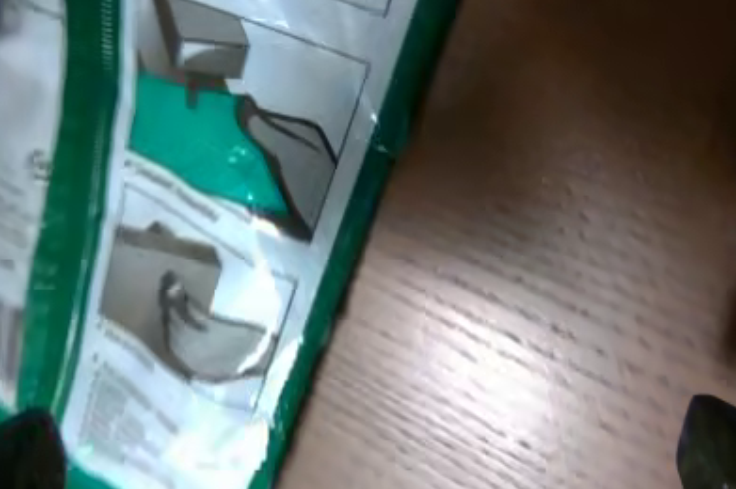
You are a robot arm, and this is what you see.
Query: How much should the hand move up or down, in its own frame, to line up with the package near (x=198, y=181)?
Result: 20 millimeters up
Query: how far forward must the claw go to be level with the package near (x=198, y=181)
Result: around 71 millimeters
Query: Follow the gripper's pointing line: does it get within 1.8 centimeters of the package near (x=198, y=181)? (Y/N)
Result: N
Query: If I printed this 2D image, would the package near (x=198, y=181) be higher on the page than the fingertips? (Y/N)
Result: Y
